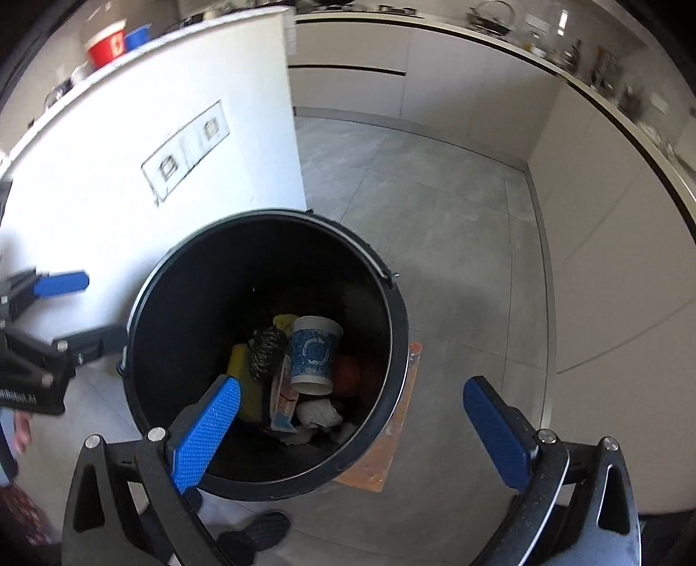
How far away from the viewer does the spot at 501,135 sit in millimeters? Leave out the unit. 1207
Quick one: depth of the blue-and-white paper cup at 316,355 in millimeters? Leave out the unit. 320
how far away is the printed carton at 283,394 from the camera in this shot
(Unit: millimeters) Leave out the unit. 322
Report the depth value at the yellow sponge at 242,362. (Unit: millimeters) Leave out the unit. 346
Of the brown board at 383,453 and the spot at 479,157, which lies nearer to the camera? brown board at 383,453
